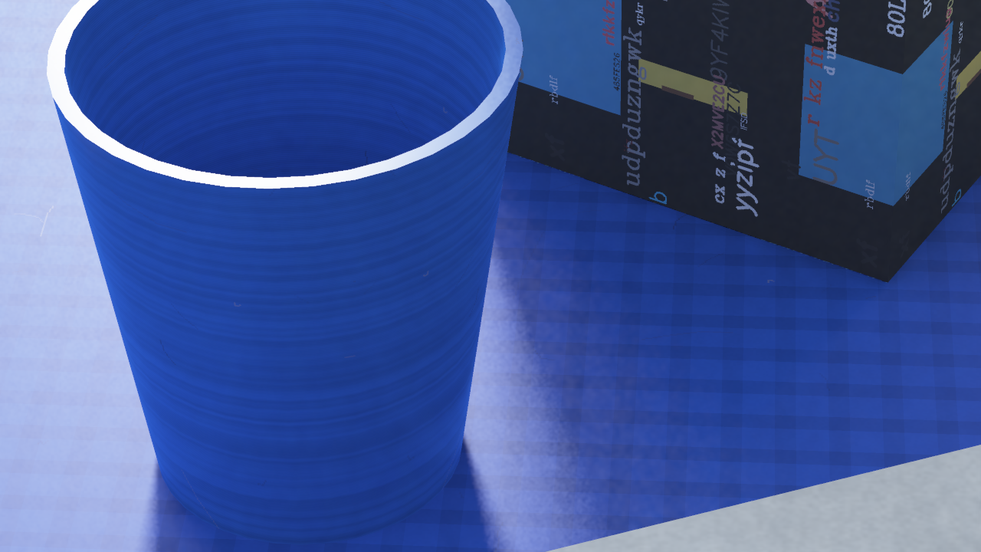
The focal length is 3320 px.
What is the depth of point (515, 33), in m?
0.579
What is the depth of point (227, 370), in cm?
57.6
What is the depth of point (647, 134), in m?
0.680
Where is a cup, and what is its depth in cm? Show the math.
Pixel: (296, 281)
Endpoints: (103, 272), (488, 272)
Span in the image = 488 − 103 = 385 px
Physical span ≈ 6.8 cm
Depth = focal length × physical span ÷ span in the image = 3320 × 6.8 ÷ 385 = 58.6 cm
